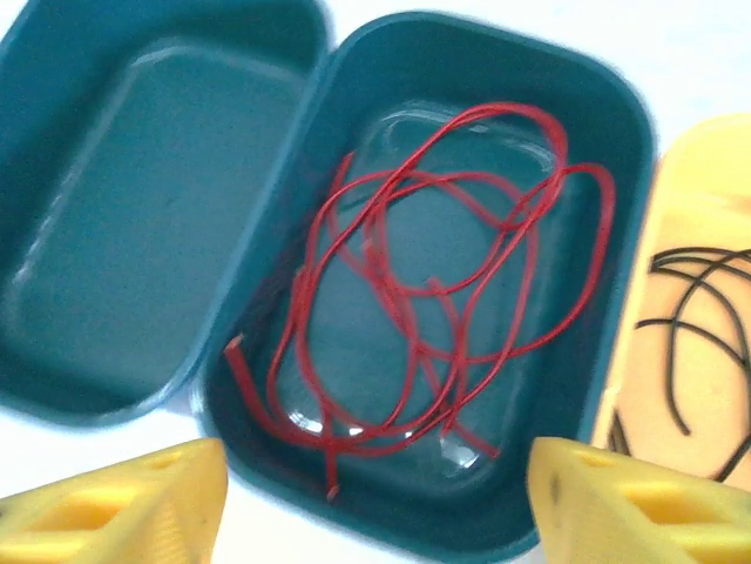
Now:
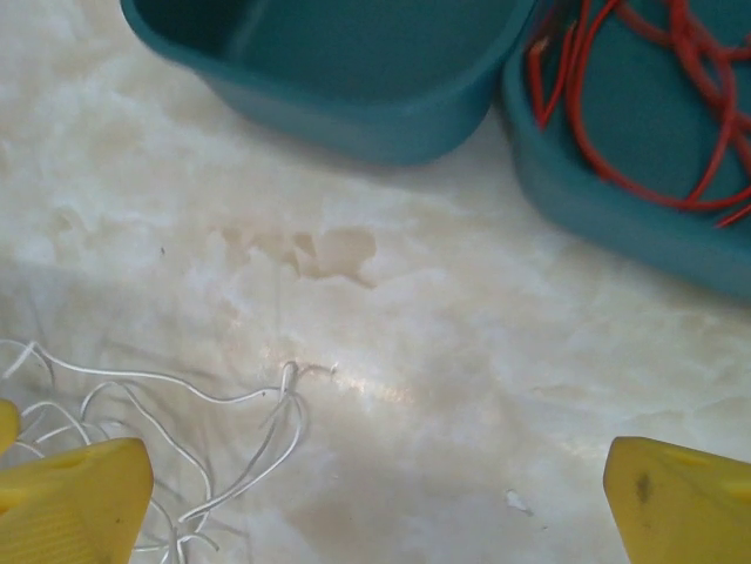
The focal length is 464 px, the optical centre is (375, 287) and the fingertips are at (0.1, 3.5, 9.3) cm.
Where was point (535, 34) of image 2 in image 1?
[227, 337]
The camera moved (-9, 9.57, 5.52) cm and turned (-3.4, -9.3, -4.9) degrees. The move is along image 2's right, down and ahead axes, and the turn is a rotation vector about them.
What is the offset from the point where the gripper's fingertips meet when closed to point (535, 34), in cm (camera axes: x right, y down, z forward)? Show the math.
Match in image 1: (227, 337)
Lens distortion: small
Without the rotation = (227, 337) rotated by (3.4, 9.3, 4.9) degrees = (305, 299)
Disparity in y = 299 − 34 = 265 px
Pixels from centre = 299 − 287 = 12 px
Depth = (focal length × move down − pixels from centre × move ahead) ÷ disparity = (464 × 9.57 − 12 × 5.52) ÷ 265 = (4440.48 − 66.24) ÷ 265 = 4374.24 ÷ 265 = 16.5 cm
Right of the camera ≈ 5.8 cm
Down from the camera ≈ -9.1 cm
Offset = (right, down, depth) − fingertips = (5.8, -9.1, 16.5) − (0.1, 3.5, 9.3) = (5.7, -12.6, 7.2) cm
Would closing now pinch that exact spot? no
